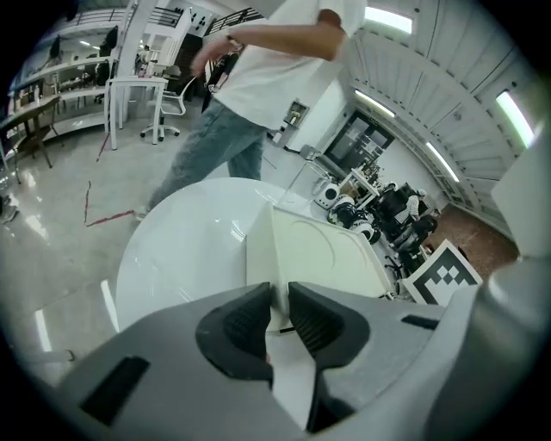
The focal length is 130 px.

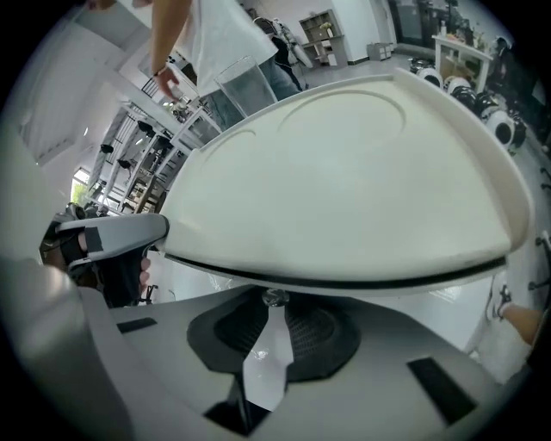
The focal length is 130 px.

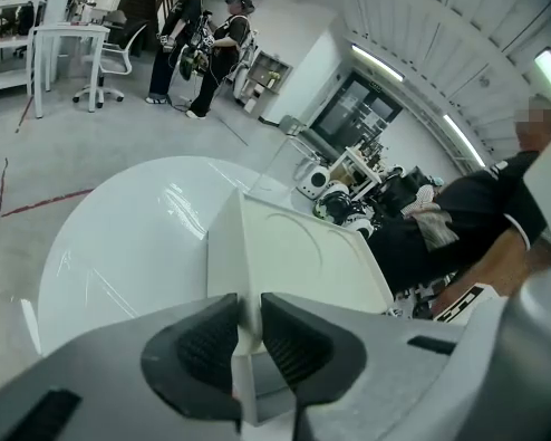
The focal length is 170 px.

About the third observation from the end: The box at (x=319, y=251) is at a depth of 178 mm.
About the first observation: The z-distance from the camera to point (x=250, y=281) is 162 mm.
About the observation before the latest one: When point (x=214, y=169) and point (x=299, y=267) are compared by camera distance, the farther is point (x=214, y=169).
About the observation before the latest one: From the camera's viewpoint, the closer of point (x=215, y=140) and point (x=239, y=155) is point (x=239, y=155).
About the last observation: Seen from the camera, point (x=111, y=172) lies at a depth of 751 mm.
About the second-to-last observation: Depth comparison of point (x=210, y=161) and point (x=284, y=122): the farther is point (x=210, y=161).
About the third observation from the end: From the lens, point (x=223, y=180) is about 282 mm away.
